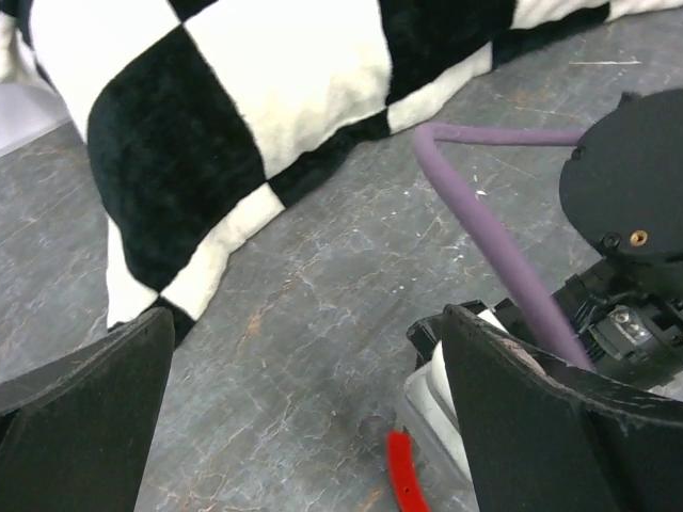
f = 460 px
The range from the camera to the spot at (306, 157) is 43 cm.
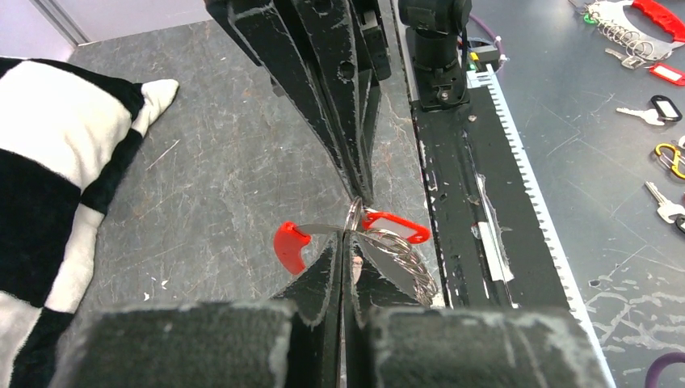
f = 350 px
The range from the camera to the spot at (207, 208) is 48 cm.
